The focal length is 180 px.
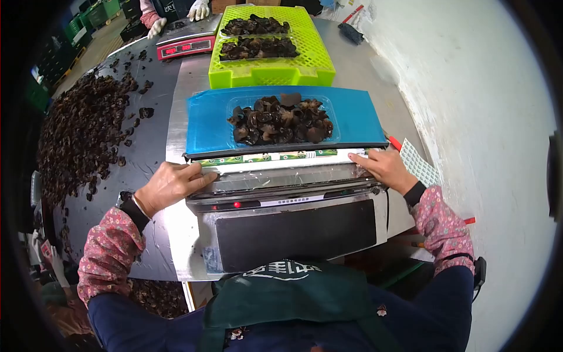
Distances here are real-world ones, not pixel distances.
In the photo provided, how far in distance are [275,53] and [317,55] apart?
0.467 ft

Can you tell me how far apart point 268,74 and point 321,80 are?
0.508 ft

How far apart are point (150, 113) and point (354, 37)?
3.589 ft

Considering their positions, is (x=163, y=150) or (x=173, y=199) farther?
(x=163, y=150)

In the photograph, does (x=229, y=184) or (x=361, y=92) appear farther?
(x=361, y=92)

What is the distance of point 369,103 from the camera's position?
445 millimetres

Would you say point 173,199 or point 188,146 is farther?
point 188,146

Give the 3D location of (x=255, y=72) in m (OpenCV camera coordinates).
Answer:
(-0.086, -0.281, 0.425)

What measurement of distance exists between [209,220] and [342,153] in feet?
1.10

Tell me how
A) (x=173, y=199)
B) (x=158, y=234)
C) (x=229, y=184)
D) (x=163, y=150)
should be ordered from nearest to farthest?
(x=173, y=199), (x=229, y=184), (x=158, y=234), (x=163, y=150)

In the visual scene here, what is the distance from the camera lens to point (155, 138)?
0.50 m

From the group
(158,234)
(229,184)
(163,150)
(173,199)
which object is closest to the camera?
(173,199)

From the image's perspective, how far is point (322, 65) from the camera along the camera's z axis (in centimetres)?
45.3

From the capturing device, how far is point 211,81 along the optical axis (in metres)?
0.42

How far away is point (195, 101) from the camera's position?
37.4 cm

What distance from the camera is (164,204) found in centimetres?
26.1

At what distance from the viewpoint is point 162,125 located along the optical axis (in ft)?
1.68

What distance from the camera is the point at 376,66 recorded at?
28.66 inches

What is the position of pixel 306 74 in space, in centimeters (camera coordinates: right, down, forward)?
(5.4, -27.8, 43.4)

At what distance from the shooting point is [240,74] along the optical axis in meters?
0.41

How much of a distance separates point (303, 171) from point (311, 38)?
1.595ft

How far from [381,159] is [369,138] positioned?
78mm

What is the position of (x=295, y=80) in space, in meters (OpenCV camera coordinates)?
(0.024, -0.276, 0.465)
